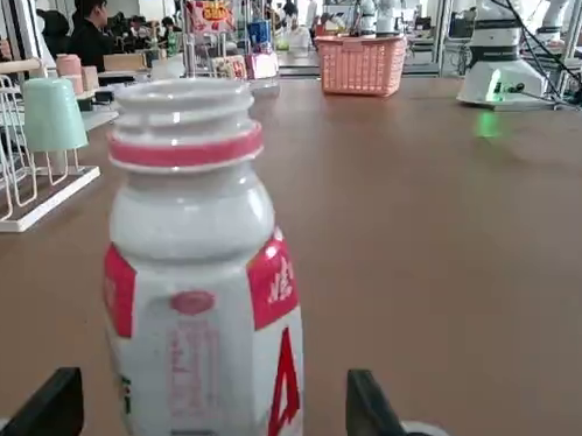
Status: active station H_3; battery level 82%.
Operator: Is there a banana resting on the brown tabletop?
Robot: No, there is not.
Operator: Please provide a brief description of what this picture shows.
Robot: A white bottle with red and pink markings stands open on a brown table between two dark gripper fingers, with a cup rack, a pink basket, and robotic equipment in the background.
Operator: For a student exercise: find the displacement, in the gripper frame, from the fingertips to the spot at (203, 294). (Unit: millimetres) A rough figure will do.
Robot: 0 millimetres to the left, 41 millimetres up and 42 millimetres back
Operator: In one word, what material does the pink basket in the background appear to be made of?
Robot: Plastic
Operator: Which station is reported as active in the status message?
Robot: Station H_3
